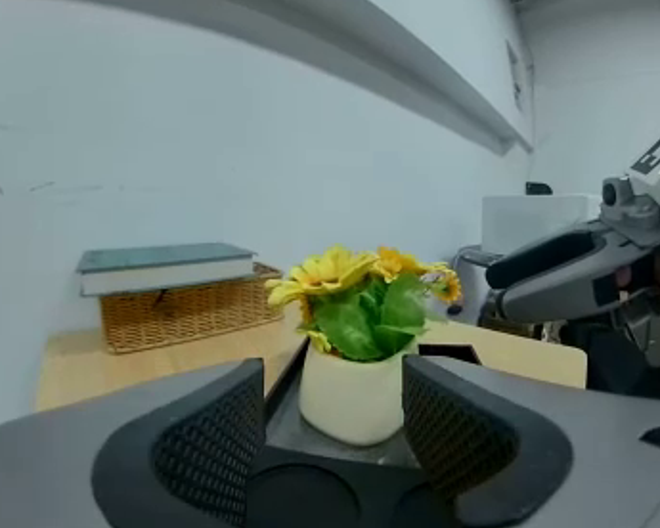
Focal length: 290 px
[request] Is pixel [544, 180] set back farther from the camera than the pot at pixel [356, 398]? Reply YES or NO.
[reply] YES
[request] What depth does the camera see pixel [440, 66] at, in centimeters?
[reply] about 85.2cm
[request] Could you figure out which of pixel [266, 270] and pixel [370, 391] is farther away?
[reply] pixel [266, 270]
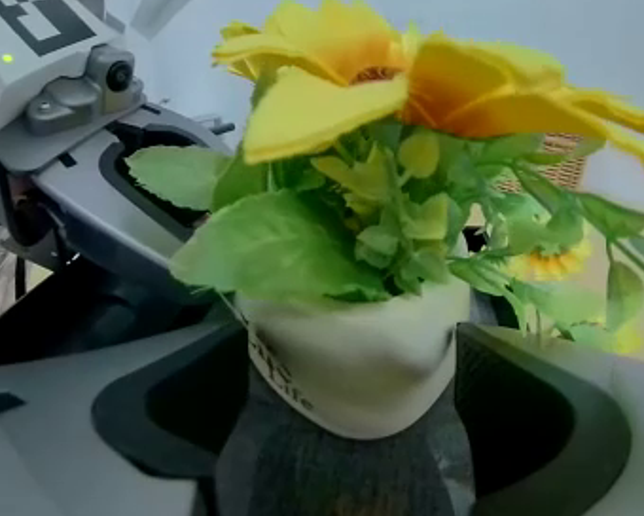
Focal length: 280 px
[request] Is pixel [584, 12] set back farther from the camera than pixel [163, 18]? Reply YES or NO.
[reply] NO
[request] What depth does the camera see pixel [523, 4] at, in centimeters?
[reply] about 24.3cm
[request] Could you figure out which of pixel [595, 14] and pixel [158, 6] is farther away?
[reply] pixel [158, 6]
